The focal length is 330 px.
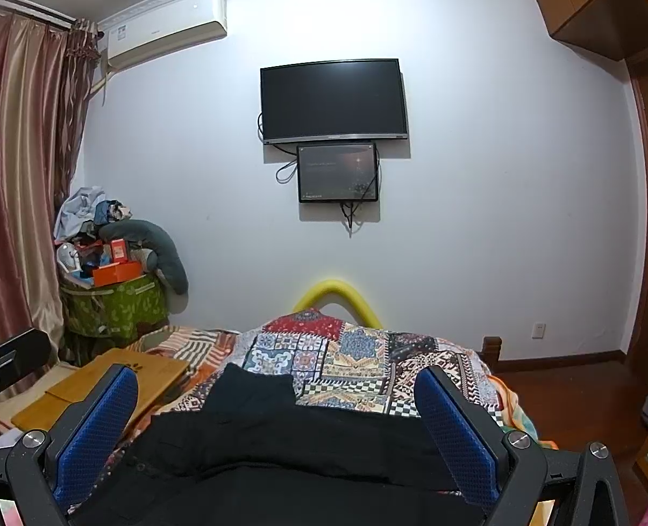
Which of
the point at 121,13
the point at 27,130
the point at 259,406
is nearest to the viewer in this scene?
the point at 259,406

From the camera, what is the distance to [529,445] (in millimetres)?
69

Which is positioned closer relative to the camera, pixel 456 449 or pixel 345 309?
pixel 456 449

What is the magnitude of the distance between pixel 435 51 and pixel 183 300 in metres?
2.002

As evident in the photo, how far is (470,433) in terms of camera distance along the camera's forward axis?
80mm

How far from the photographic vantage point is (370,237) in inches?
65.22

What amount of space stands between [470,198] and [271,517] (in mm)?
1613

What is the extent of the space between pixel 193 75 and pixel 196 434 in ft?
6.027

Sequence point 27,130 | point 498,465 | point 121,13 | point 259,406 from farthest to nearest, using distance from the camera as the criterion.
1. point 121,13
2. point 27,130
3. point 259,406
4. point 498,465

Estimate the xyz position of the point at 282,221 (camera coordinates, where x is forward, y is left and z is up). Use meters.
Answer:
(1.692, 0.213, 0.216)

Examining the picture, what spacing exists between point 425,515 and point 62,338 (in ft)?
6.033

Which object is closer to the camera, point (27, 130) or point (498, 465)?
point (498, 465)

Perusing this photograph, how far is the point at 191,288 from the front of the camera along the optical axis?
5.944 feet

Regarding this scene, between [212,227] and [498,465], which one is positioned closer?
[498,465]

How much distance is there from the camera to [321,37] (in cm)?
147.9

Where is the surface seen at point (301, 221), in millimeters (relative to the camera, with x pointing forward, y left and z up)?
(1681, 110, 213)

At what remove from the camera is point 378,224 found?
1642 millimetres

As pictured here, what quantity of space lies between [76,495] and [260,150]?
173.2 centimetres

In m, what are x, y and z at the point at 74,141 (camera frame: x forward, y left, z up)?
(1.584, 1.555, 0.818)

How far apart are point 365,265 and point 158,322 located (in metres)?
1.206

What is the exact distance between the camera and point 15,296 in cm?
111.0

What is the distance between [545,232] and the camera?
1.537 metres

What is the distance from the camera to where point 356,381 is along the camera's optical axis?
78.1 cm
